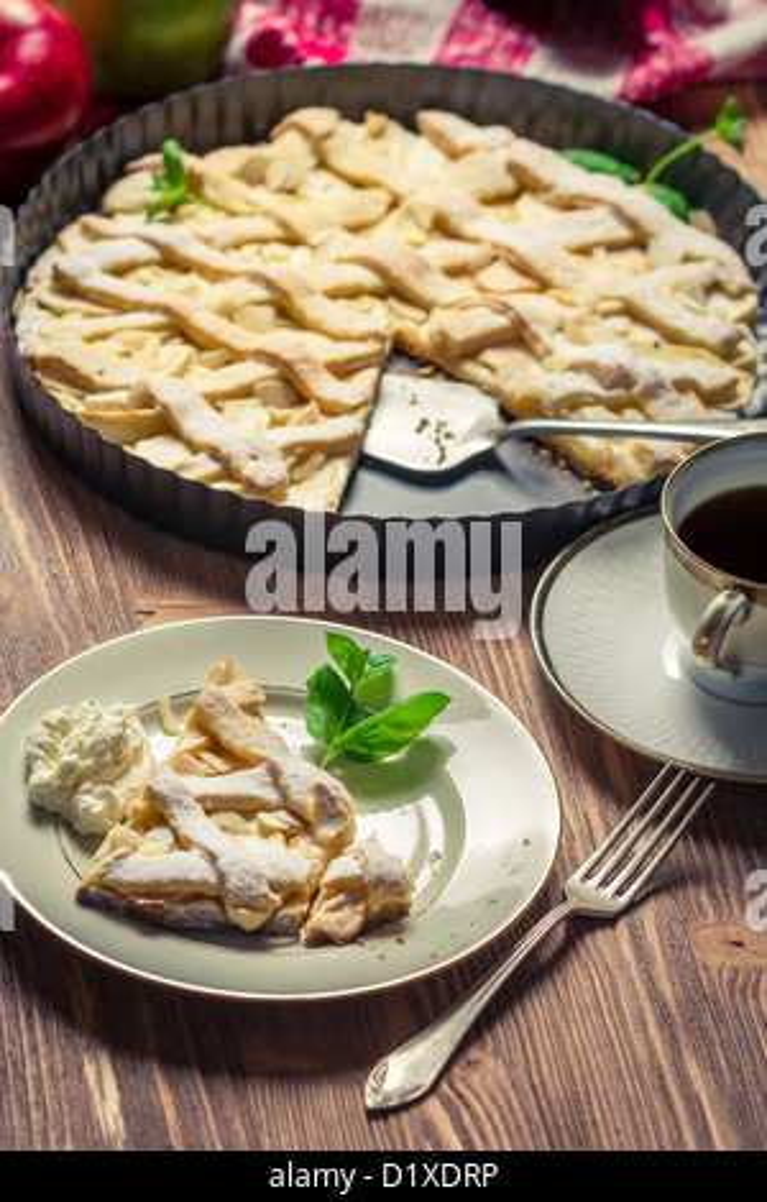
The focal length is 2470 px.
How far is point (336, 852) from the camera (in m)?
0.754
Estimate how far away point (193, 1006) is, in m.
0.738
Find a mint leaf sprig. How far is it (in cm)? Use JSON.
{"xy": [650, 180], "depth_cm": 105.3}
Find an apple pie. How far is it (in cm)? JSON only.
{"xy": [371, 282], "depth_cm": 98.7}
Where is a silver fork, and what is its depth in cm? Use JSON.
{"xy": [581, 898], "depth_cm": 76.9}
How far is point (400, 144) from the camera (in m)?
1.061
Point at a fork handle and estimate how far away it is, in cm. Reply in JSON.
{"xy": [448, 1029], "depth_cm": 73.2}
